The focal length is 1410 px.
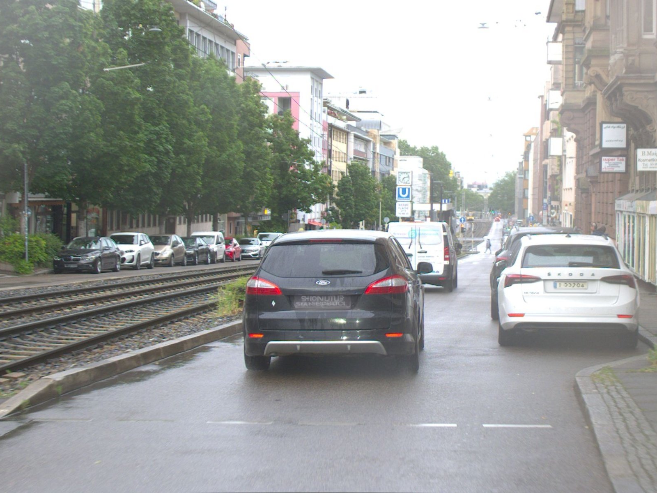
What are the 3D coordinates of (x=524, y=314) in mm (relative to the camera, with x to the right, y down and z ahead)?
(2405, 830, 17287)

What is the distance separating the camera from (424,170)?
237 feet

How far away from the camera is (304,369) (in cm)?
1355

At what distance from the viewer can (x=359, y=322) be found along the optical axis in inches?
526

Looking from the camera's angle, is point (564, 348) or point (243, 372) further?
point (564, 348)

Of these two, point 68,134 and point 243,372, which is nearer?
point 243,372

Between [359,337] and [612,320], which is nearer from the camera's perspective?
[359,337]

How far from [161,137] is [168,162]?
1371mm

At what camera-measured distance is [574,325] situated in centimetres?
1715

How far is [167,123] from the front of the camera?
234ft

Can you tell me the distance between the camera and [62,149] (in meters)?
61.5

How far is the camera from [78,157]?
185 ft

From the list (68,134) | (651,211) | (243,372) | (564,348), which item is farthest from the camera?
(68,134)

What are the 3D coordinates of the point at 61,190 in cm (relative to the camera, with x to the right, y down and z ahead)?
(-1197, -251, 6280)

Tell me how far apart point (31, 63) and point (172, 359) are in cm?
4187

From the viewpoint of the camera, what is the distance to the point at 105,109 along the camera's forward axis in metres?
55.8

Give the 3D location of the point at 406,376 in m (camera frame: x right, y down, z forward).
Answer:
(0.80, 1.32, 14.50)

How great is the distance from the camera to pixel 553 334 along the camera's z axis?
17354 millimetres

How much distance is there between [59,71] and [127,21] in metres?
15.2

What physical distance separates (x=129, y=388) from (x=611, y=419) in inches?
206

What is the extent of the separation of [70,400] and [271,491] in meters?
4.39

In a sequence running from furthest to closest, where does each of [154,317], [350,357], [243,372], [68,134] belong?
[68,134] > [154,317] > [243,372] > [350,357]

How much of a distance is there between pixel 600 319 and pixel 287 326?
16.9 feet
